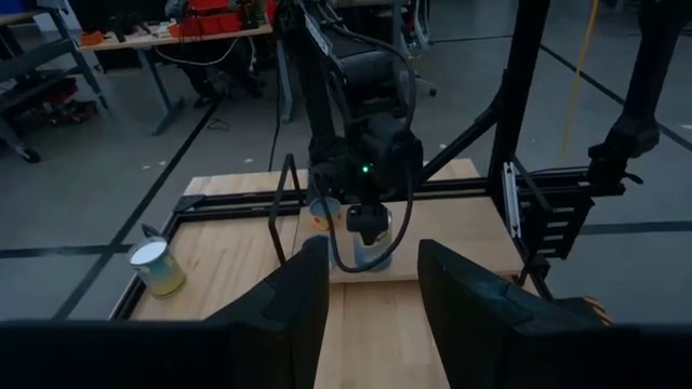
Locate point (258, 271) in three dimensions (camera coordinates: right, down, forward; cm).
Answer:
(-17.5, 14.5, 68.7)

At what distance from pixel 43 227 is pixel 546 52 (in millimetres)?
4893

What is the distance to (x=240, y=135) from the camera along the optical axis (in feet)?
9.894

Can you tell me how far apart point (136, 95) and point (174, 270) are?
4.136 m

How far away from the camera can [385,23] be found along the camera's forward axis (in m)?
2.819

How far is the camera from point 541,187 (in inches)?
31.34

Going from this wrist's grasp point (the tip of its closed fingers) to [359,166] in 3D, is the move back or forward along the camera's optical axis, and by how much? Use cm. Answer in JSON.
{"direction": "forward", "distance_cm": 36.5}

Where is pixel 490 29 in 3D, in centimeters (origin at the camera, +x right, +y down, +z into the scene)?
(185.7, -219.8, 454.0)

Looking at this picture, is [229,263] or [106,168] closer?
[229,263]

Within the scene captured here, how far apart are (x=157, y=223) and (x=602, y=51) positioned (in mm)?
4747

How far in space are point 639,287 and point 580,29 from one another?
420.4 cm

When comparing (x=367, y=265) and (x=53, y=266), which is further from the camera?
(x=53, y=266)

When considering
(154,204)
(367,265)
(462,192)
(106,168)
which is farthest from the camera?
(106,168)

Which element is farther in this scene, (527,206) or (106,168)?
(106,168)

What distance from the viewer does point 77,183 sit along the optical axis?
263.8 cm

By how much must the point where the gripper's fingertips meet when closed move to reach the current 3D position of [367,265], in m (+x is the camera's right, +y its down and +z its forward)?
(0.022, 0.095, 0.483)

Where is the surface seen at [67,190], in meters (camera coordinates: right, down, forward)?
(-2.081, -0.053, 2.568)

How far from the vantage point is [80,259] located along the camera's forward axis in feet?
6.540

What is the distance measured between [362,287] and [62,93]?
426.8 centimetres

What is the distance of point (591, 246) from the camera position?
1750 millimetres

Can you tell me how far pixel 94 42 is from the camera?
281.8 centimetres

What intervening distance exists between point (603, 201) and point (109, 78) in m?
5.430

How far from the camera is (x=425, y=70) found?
3.763 m

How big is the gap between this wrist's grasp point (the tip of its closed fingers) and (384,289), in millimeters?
543

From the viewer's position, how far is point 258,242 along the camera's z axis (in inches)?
29.56

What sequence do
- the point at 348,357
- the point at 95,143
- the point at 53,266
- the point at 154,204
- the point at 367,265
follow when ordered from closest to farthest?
the point at 348,357 → the point at 367,265 → the point at 53,266 → the point at 154,204 → the point at 95,143

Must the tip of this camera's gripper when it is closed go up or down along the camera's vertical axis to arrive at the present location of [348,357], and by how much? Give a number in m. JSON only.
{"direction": "down", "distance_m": 0.226}
